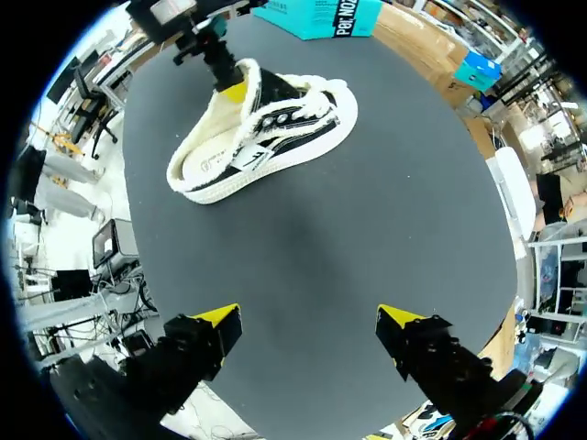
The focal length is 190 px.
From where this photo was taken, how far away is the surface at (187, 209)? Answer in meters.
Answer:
roughly 0.222 m
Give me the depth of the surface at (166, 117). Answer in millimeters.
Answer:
roughly 232 mm
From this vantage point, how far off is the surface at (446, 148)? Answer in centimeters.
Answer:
roughly 26.7 cm
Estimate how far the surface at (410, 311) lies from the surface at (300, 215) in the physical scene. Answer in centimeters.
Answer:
roughly 20.7 cm
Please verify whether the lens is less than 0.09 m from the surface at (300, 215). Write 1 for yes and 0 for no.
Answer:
0
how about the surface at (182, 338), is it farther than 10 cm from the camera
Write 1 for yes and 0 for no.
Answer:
0
